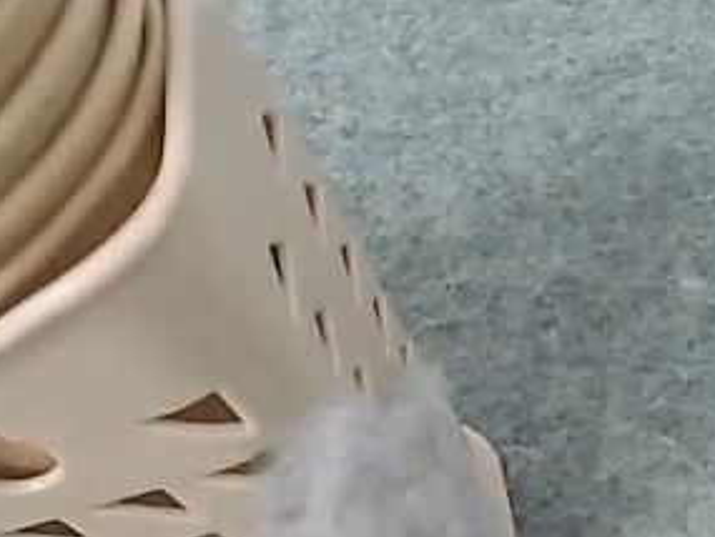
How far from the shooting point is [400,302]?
1.021 ft

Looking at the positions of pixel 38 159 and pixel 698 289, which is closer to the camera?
pixel 38 159

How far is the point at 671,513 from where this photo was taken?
0.247 m

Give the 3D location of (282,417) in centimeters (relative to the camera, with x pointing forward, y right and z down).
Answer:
(14.6, -1.0, 1.9)

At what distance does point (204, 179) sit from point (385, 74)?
0.249 meters

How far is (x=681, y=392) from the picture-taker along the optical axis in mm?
264

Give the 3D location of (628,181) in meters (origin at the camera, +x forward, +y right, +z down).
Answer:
(0.307, 0.074, -0.024)

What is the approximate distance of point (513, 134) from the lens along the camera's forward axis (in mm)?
334

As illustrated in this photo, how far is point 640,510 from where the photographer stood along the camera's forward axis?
250 millimetres

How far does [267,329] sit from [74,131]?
0.103ft

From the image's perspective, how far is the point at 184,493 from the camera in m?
0.152

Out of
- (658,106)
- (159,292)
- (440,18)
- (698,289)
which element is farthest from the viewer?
(440,18)

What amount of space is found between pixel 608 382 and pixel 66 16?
0.180 m

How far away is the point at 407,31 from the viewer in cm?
37.8

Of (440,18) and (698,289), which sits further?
(440,18)

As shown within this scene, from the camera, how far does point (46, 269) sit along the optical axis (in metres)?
0.127

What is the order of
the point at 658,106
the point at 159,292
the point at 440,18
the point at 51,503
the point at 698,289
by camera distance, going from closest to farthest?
the point at 159,292, the point at 51,503, the point at 698,289, the point at 658,106, the point at 440,18

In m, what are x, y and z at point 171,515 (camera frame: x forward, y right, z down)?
(0.157, -0.025, 0.034)

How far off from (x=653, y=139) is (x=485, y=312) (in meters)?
0.070

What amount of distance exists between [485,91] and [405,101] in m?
0.026

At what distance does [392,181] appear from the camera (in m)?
0.340

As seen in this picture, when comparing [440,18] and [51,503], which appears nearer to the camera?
[51,503]

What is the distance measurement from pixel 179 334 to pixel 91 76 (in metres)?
0.029
